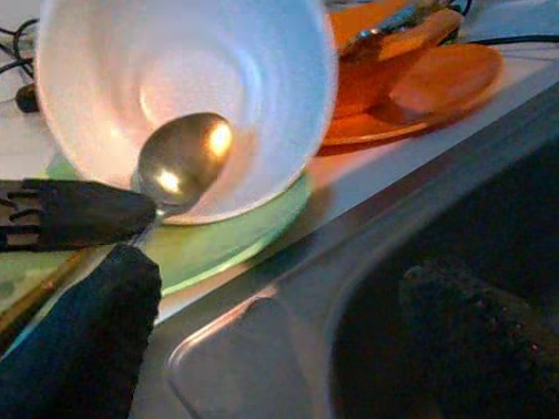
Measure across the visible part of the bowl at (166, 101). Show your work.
Real size ≈ 16.5 cm
Edges: (40, 101), (334, 101)
Size in the image = 334 - 40 = 294 px
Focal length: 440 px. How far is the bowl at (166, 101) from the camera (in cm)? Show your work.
Depth = focal length × real size / size in the image = 440 × 16.5 / 294 = 24.7 cm
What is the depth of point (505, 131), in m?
0.297
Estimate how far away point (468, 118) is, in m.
0.321
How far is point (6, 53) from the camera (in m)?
0.651
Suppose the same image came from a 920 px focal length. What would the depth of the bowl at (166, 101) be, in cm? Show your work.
Depth = focal length × real size / size in the image = 920 × 16.5 / 294 = 51.6 cm
